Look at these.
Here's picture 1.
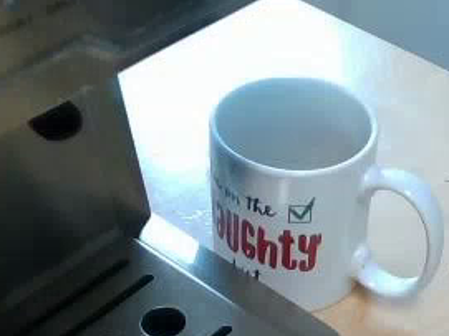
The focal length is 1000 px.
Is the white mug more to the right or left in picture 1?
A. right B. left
A
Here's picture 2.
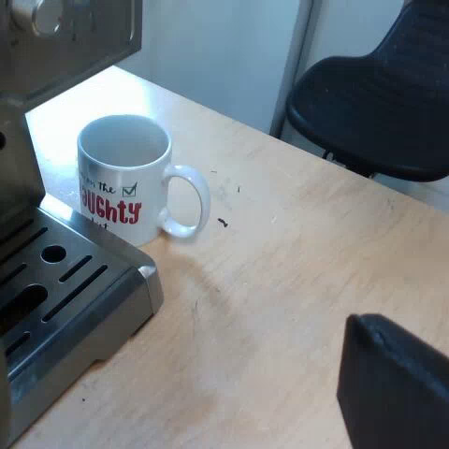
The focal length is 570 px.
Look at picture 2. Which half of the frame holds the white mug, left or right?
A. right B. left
B
